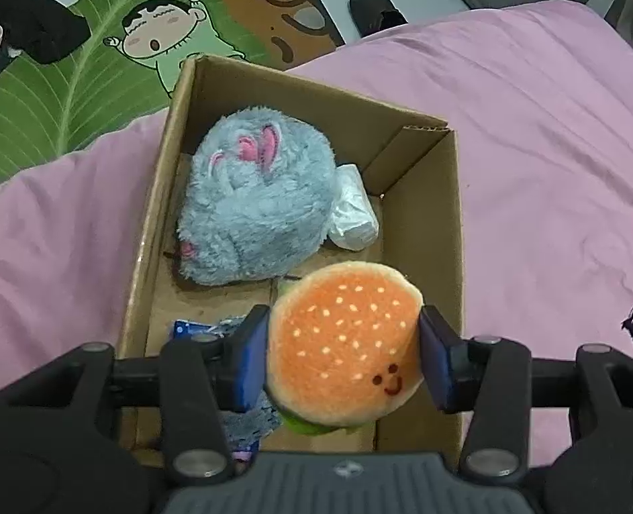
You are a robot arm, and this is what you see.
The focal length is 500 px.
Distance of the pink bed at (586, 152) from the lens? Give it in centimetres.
Around 42.9 cm.
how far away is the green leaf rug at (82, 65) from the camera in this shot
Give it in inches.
Estimated at 31.7 in.
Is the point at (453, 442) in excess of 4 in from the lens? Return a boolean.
True
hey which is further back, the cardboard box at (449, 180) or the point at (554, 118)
The farther one is the point at (554, 118).
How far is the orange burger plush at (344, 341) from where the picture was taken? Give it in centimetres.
The orange burger plush at (344, 341) sits about 12.9 cm away.
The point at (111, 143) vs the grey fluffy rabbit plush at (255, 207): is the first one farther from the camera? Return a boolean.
True
